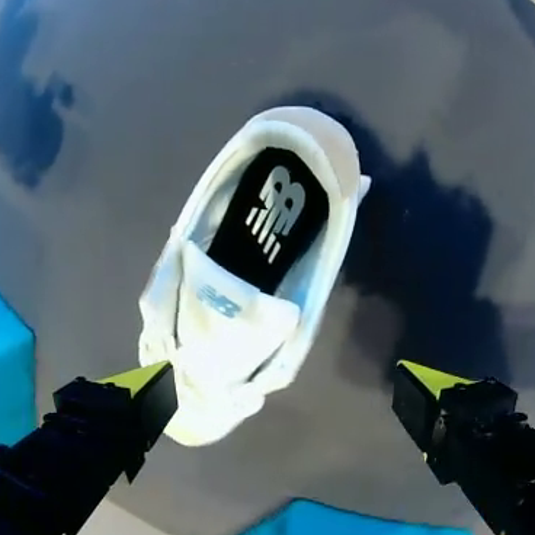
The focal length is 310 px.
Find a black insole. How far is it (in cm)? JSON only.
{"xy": [278, 210], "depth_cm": 19.4}
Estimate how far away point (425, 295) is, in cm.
23.7
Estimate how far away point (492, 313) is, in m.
0.233
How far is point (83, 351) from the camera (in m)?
0.290
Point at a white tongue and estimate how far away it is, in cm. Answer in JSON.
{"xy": [233, 326], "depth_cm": 14.7}
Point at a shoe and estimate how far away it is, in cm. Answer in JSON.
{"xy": [249, 265], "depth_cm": 20.4}
